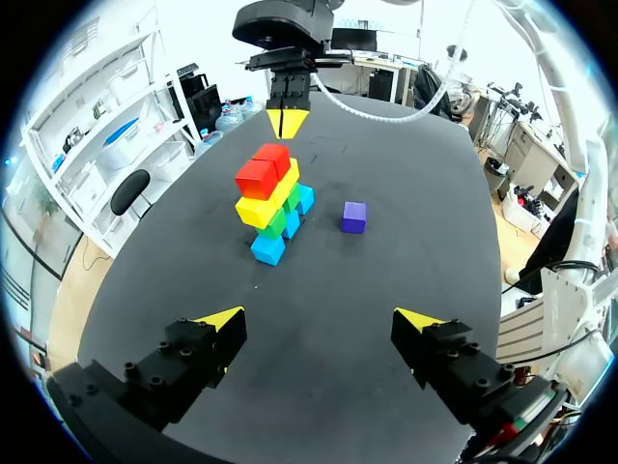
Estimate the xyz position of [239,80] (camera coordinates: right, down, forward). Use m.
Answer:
(-0.962, -1.916, 1.818)

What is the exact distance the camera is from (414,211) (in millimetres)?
301

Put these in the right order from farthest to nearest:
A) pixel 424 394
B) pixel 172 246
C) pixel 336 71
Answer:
pixel 336 71, pixel 172 246, pixel 424 394

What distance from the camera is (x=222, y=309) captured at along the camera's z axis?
8.83 inches

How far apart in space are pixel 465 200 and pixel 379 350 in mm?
316

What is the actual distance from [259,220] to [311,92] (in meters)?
0.72

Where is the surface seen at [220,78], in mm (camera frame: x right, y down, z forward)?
(-1095, -1772, 1570)

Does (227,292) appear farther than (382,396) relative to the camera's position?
Yes

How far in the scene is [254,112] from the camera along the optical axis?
5.170 ft

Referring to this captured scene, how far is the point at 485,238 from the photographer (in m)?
0.26

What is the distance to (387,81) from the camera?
1.71 meters

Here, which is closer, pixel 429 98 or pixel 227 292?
pixel 227 292

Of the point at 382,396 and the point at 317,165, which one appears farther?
the point at 317,165

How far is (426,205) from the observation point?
307 millimetres

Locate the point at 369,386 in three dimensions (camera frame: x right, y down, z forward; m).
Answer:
(0.055, 0.159, 0.169)

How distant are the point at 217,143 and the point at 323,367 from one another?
21.83 inches

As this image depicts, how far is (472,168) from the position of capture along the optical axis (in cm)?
37.5

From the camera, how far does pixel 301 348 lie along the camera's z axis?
0.20 metres

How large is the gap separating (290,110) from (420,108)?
1.12m

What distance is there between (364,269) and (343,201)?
0.12 meters

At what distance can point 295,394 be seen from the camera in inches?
6.59

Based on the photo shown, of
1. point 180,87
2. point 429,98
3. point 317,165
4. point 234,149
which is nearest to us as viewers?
point 317,165

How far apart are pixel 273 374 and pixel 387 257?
201 mm
